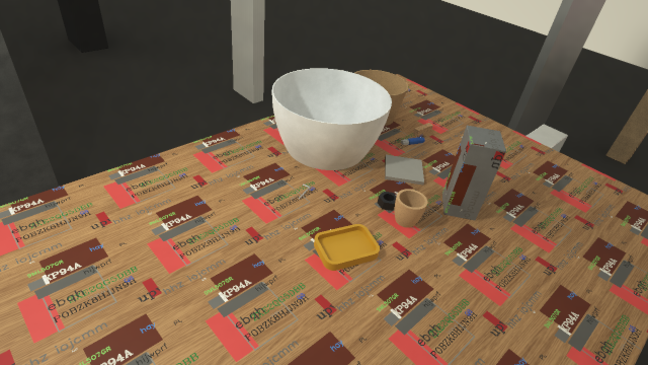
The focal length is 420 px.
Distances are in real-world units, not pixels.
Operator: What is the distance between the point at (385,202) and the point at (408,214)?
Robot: roughly 0.062 metres
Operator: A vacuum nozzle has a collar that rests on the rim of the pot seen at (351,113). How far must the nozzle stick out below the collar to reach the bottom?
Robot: roughly 0.117 metres
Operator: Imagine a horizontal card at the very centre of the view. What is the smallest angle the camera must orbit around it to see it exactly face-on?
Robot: roughly 52 deg
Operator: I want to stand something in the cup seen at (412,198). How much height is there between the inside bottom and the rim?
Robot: roughly 0.048 metres
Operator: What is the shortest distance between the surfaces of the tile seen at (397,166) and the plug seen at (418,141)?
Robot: roughly 0.056 metres
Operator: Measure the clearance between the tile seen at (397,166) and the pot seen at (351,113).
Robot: roughly 0.037 metres
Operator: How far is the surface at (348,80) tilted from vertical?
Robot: roughly 5 deg
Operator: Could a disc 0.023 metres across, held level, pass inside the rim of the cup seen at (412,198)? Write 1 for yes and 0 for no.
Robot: 1
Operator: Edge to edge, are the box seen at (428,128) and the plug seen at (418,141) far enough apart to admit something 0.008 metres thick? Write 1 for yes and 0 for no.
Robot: 1
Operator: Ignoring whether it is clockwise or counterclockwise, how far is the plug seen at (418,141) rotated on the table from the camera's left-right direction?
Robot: roughly 21 deg
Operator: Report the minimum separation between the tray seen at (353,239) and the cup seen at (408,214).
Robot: roughly 0.062 metres
